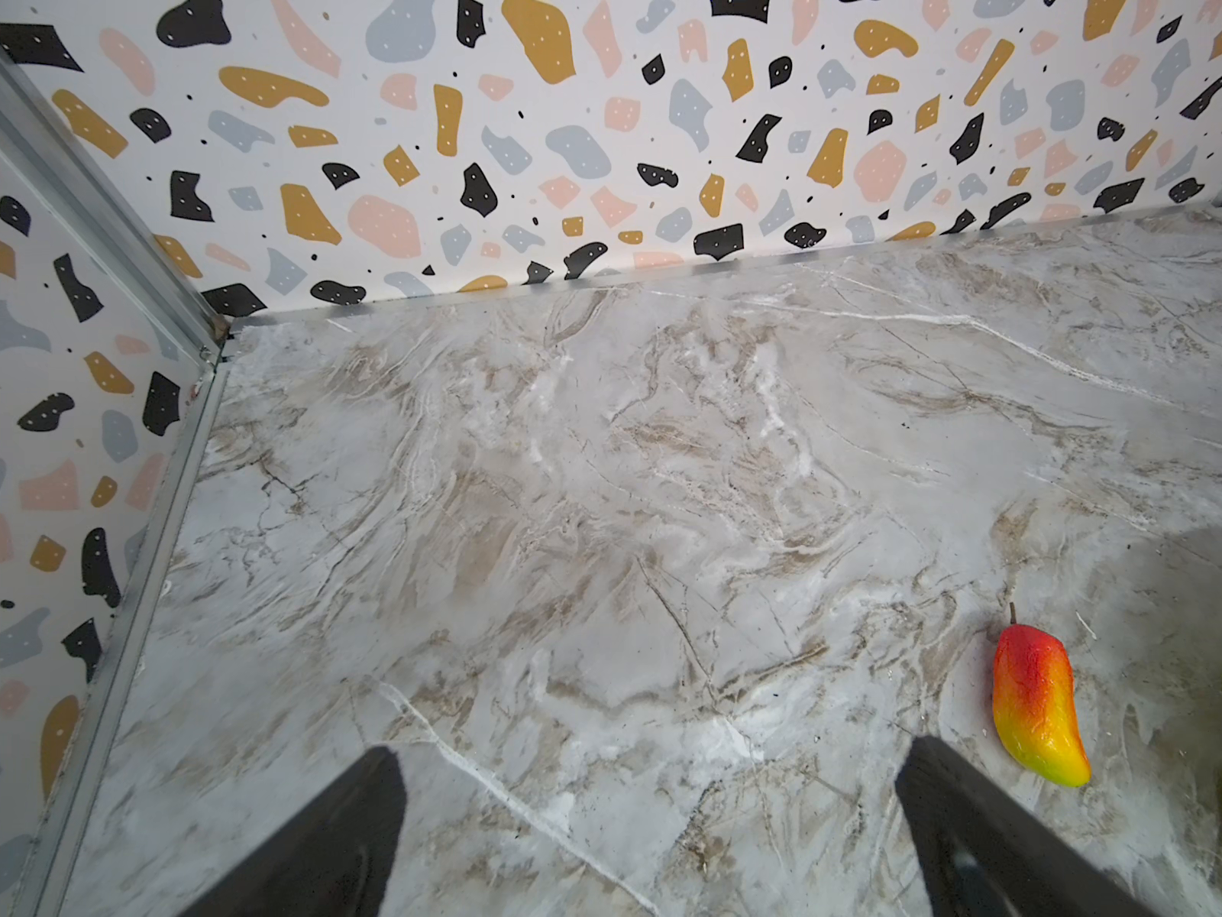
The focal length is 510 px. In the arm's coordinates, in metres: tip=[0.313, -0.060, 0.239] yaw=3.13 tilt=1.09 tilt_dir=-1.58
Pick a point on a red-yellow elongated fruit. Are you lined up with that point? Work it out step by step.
Red-yellow elongated fruit: pixel (1035, 714)
Going straight down, the gripper lands at: (642, 846)
Gap right in the image: about 0.216 m
Gap up in the image: about 0.054 m
Image right, in the arm's axes = (cos(yaw), sin(yaw)) = (cos(3.13), sin(3.13)) = (-1.000, 0.012)
Image up, in the arm's axes = (-sin(yaw), cos(yaw)) = (-0.012, -1.000)
Move = gap right * image right + gap up * image up = 0.216 * (-1.000, 0.012) + 0.054 * (-0.012, -1.000) = (-0.217, -0.051) m
Goal = tip + move = (0.313, -0.060) + (-0.217, -0.051) = (0.096, -0.111) m
Length of the move = sqrt((-0.217)^2 + (-0.051)^2) = 0.223 m
Lined up (within 0.02 m)? 0.223 >= 0.02, so no
